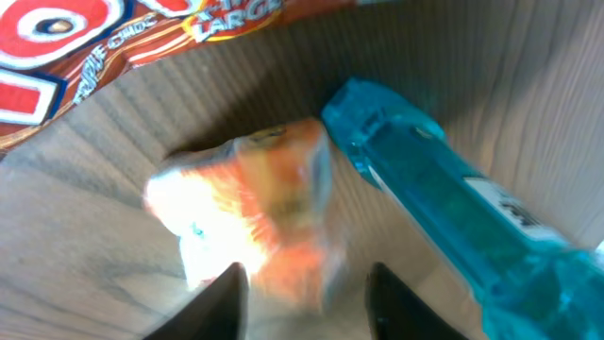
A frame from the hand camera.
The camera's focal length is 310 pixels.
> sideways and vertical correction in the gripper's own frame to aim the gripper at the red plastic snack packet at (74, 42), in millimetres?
left: 56mm / up: 67mm
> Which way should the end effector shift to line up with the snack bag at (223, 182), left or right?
left
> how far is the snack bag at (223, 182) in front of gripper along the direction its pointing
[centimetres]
2.6cm
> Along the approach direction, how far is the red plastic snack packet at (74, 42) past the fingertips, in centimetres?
1.1cm
